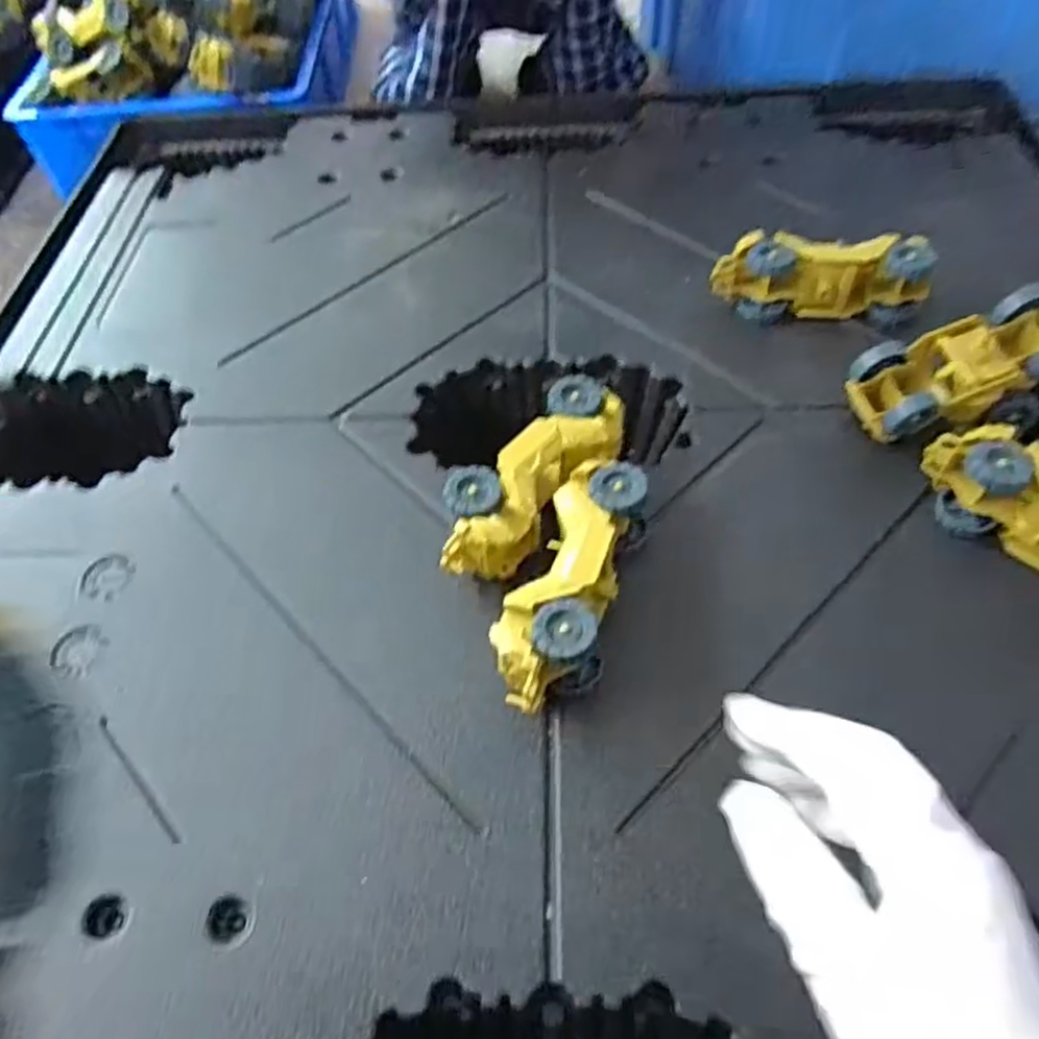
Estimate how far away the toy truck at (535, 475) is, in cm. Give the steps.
Edges: (603, 386), (443, 570)
True span ≈ 17.6 cm
Span in pixels = √((603 − 443)² + (570 − 386)²) = 244 px
Focal length ≈ 770 px
Depth = focal length × true span / span in pixels = 770 × 17.6 / 244 = 55.5 cm
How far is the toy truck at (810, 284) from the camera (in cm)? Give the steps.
Edges: (709, 275), (931, 282)
True span ≈ 19.5 cm
Span in pixels = √((931 − 709)² + (282 − 275)²) = 222 px
Depth = focal length × true span / span in pixels = 770 × 19.5 / 222 = 67.6 cm
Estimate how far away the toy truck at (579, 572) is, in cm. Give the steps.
Edges: (603, 462), (525, 713)
True span ≈ 17.4 cm
Span in pixels = √((603 − 525)² + (713 − 462)²) = 263 px
Depth = focal length × true span / span in pixels = 770 × 17.4 / 263 = 50.9 cm
